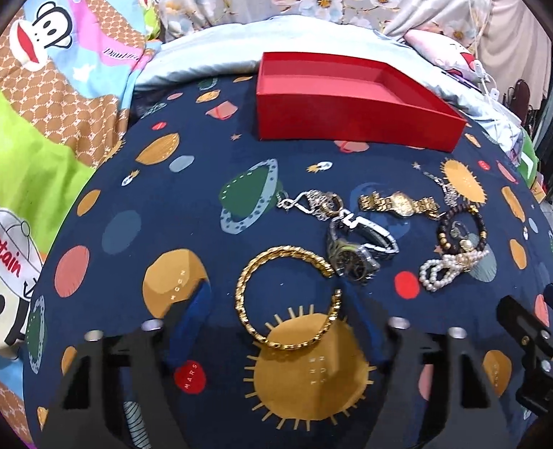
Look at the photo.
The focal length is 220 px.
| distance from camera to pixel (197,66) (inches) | 12 |
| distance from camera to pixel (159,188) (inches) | 7 |
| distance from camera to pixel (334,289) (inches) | 5 |
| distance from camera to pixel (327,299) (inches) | 5 |
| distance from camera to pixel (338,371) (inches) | 4 |
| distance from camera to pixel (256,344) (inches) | 4 |
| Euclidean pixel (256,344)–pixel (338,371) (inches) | 2 |
